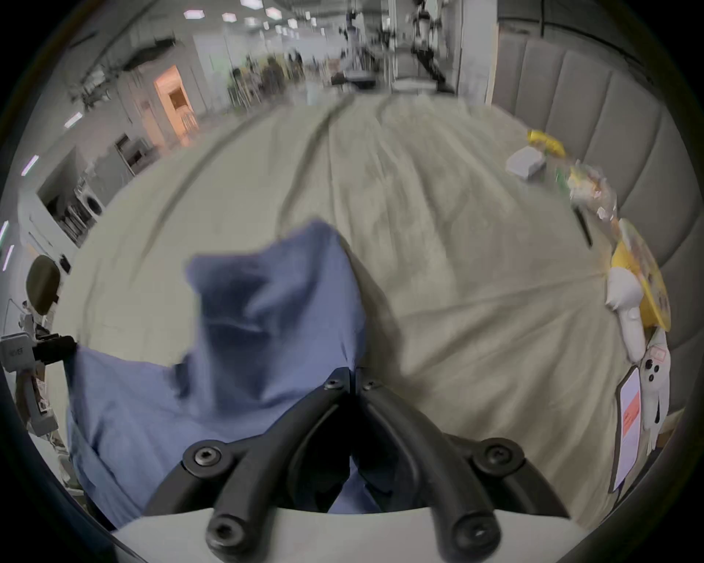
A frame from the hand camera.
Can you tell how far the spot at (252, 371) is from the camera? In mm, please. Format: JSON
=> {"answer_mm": 130}
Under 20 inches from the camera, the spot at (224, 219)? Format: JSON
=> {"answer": true}
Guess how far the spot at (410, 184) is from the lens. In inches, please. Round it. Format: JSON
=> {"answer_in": 9}
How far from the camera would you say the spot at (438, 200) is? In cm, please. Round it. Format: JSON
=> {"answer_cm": 20}
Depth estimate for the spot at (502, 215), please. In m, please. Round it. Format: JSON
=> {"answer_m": 0.19}
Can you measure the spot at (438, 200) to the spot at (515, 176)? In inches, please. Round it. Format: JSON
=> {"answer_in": 7}
